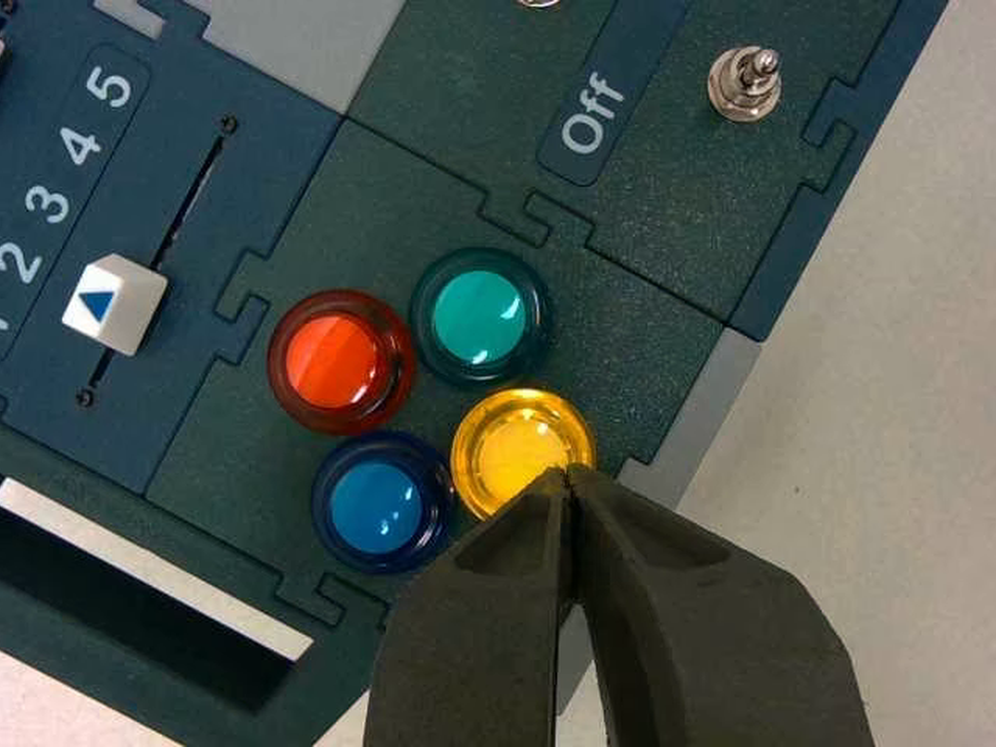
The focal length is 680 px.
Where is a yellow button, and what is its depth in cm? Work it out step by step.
Location: (525, 434)
Opposite edges: (453, 474), (578, 413)
Span in the image = sqrt((578 - 453)^2 + (474 - 413)^2) = 139 px
Physical span ≈ 3.2 cm
Distance from the camera = focal length * physical span / span in the image = 680 * 3.2 / 139 = 15.7 cm
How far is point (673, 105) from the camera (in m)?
0.155
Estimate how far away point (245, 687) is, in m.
0.164
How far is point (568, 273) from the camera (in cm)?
15.6
